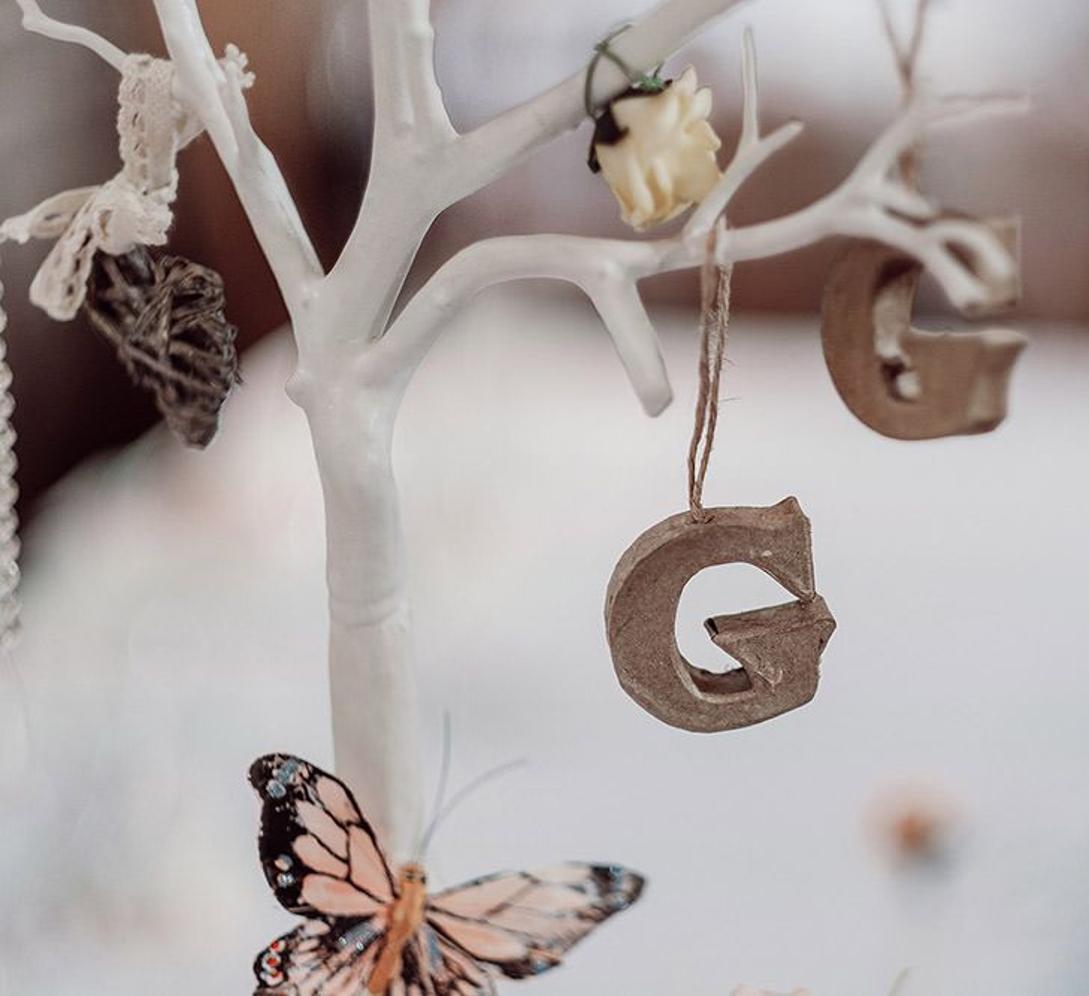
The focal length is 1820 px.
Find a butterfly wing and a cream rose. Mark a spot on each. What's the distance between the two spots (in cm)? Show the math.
Butterfly wing: pixel (525, 919), depth ~ 40.8 cm
Cream rose: pixel (659, 151), depth ~ 35.3 cm
Gap across the image ~ 16.4 cm
Depth gap = 40.8 - 35.3 = 5.5 cm
Distance = sqrt(gap across the image**2 + depth gap**2) = sqrt(16.4**2 + 5.5**2) = 17.3 cm
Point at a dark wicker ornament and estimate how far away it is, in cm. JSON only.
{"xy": [168, 335], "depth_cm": 44.9}
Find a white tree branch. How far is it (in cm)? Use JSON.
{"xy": [631, 262], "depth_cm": 35.7}
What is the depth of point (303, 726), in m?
0.568
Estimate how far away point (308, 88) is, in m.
0.599
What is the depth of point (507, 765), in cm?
56.0
